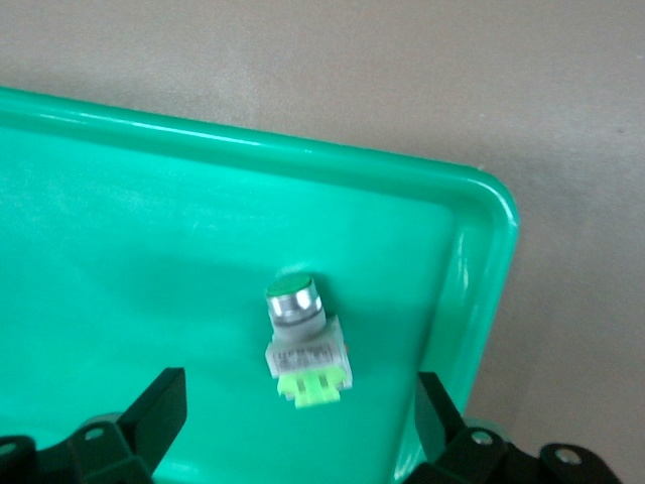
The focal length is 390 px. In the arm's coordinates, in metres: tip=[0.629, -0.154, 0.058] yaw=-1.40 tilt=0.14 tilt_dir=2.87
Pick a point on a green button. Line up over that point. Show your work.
Green button: at (302, 342)
Spot straight below the gripper: (308, 358)
Offset right in the image ≈ -0.003 m
Offset up in the image ≈ 0.008 m
Image right, in the arm's axes = (cos(yaw), sin(yaw)) = (cos(-1.40), sin(-1.40)) = (0.170, -0.985)
Image up, in the arm's axes = (-sin(yaw), cos(yaw)) = (0.985, 0.170)
Move = offset right * image right + offset up * image up = -0.003 * (0.170, -0.985) + 0.008 * (0.985, 0.170) = (0.007, 0.004) m
Target = tip + move = (0.629, -0.154) + (0.007, 0.004) = (0.636, -0.150) m
Length of the move = sqrt(0.007^2 + 0.004^2) = 0.008 m
Lined up before moving (within 0.02 m)? 0.008 < 0.02, so yes
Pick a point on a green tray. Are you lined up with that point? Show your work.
Green tray: at (150, 223)
Spot straight below the gripper: (308, 358)
Offset right in the image ≈ -0.086 m
Offset up in the image ≈ 0.066 m
Image right, in the arm's axes = (cos(yaw), sin(yaw)) = (cos(-1.40), sin(-1.40)) = (0.170, -0.985)
Image up, in the arm's axes = (-sin(yaw), cos(yaw)) = (0.985, 0.170)
Move = offset right * image right + offset up * image up = -0.086 * (0.170, -0.985) + 0.066 * (0.985, 0.170) = (0.050, 0.096) m
Target = tip + move = (0.629, -0.154) + (0.050, 0.096) = (0.679, -0.058) m
Length of the move = sqrt(0.050^2 + 0.096^2) = 0.108 m
Lined up (within 0.02 m)? 0.108 >= 0.02, so no
